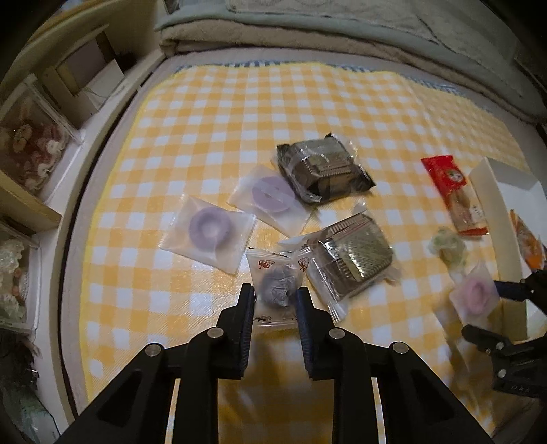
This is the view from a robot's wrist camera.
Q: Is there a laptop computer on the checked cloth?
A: No, there is no laptop computer on the checked cloth.
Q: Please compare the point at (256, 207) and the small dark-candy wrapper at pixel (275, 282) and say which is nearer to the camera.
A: the small dark-candy wrapper at pixel (275, 282)
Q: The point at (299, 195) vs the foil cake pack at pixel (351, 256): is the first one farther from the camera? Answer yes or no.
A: yes
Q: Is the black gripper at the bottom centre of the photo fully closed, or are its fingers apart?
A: Its fingers are apart.
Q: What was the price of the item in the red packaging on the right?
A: The photo cannot tell.
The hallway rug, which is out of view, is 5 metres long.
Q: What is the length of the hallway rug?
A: The hallway rug is 5 metres long.
